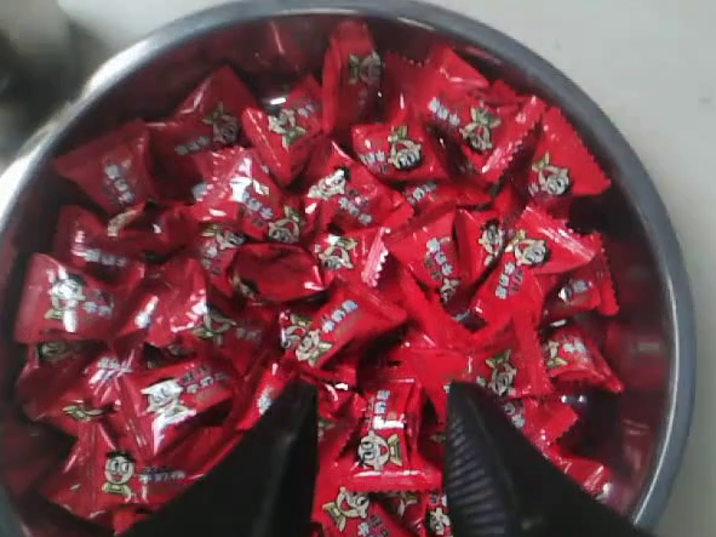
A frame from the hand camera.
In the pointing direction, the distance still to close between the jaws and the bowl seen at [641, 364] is 2.8 inches.
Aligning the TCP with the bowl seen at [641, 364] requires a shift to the right.
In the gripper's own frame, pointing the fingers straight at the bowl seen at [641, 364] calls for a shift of 3.4 inches right and 1.1 inches down.
